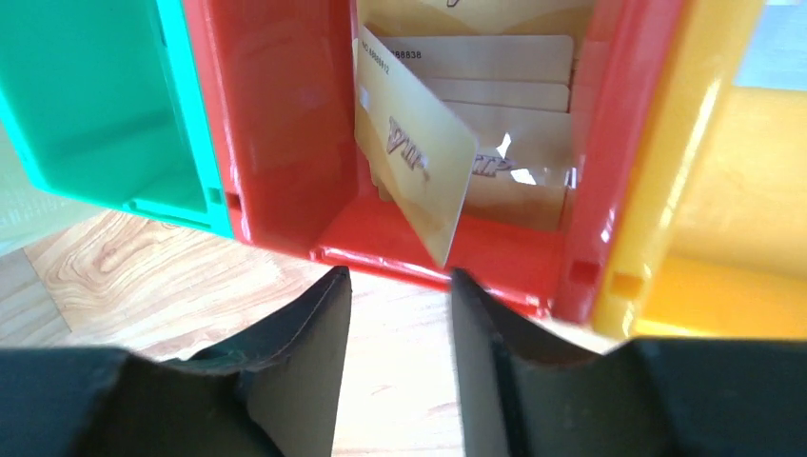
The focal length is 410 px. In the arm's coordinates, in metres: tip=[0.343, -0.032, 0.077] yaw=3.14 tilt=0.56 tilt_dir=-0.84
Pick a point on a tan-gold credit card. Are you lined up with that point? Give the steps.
Tan-gold credit card: pixel (500, 57)
Where the gripper would land: (410, 243)
Error right in the picture ≈ 0.026 m
Error up in the picture ≈ 0.070 m
Picture right, in the arm's axes = (cos(yaw), sin(yaw)) = (cos(3.14), sin(3.14)) = (-1.000, 0.002)
Picture up, in the arm's axes = (-sin(yaw), cos(yaw)) = (-0.002, -1.000)
Move = error right × picture right + error up × picture up = 0.026 × (-1.000, 0.002) + 0.070 × (-0.002, -1.000) = (-0.026, -0.070) m
New position = tip + move = (0.343, -0.032) + (-0.026, -0.070) = (0.317, -0.102) m
Distance to move = √((-0.026)² + (-0.070)²) = 0.075 m
Lined up (within 0.02 m)? 0.075 ≥ 0.02, so no
